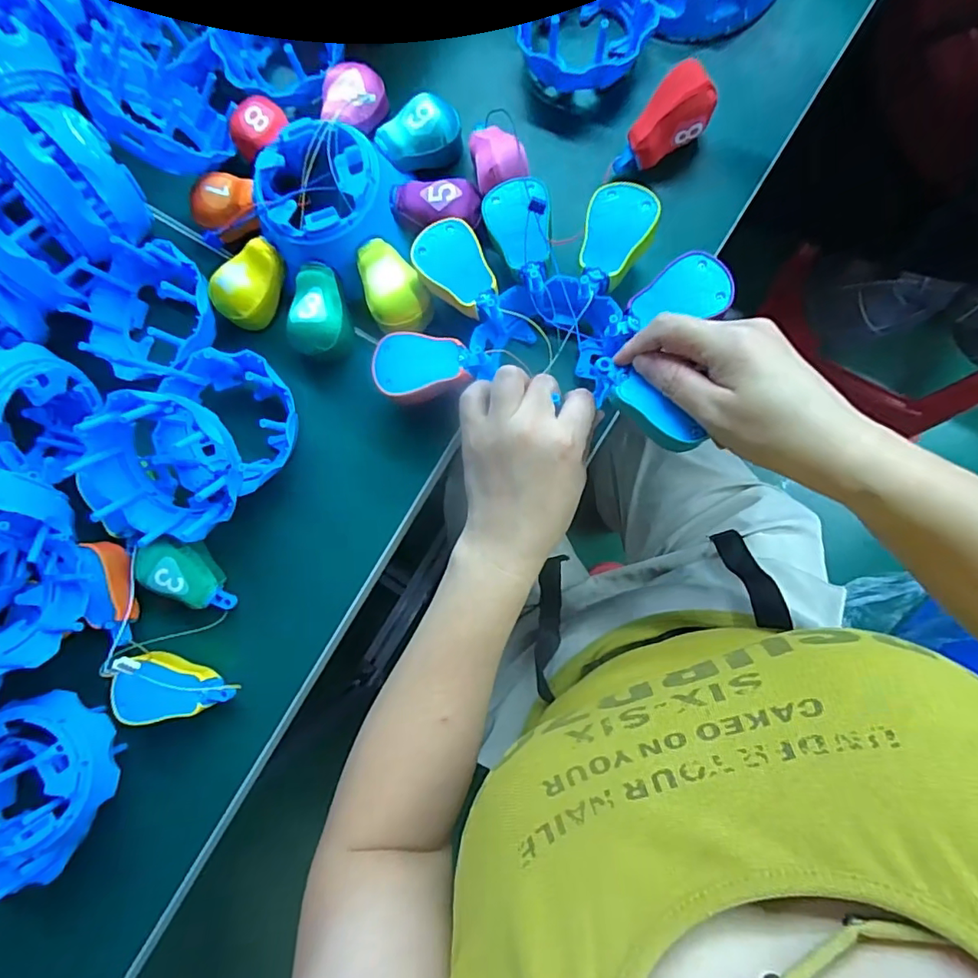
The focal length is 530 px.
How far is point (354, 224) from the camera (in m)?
0.384
